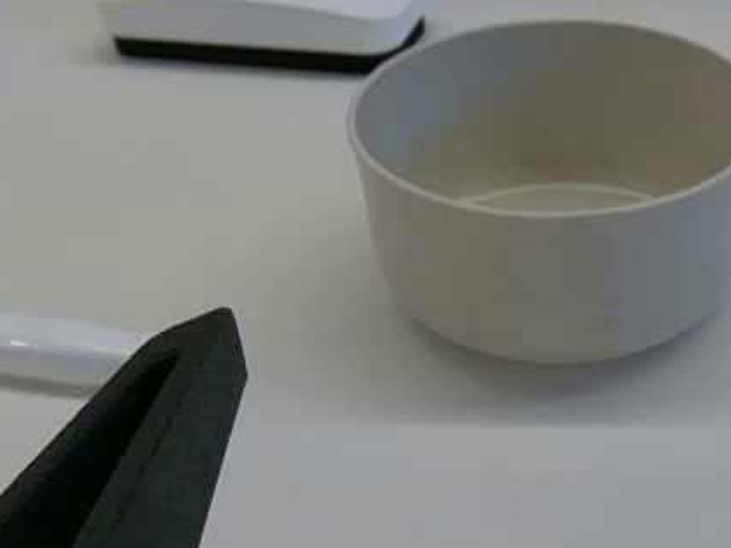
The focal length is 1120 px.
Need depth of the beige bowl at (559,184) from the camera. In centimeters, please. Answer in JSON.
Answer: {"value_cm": 34.3}
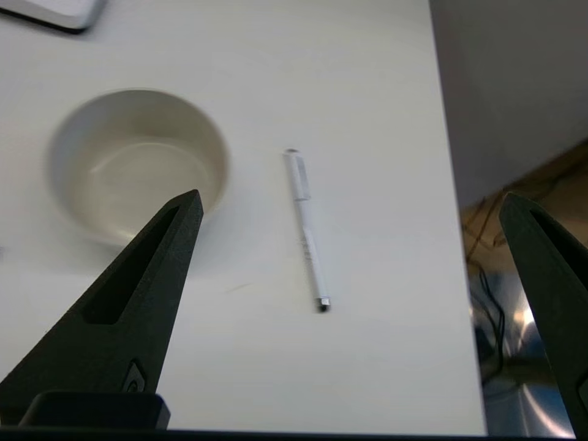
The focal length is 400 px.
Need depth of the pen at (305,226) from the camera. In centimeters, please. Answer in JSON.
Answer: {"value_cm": 32.5}
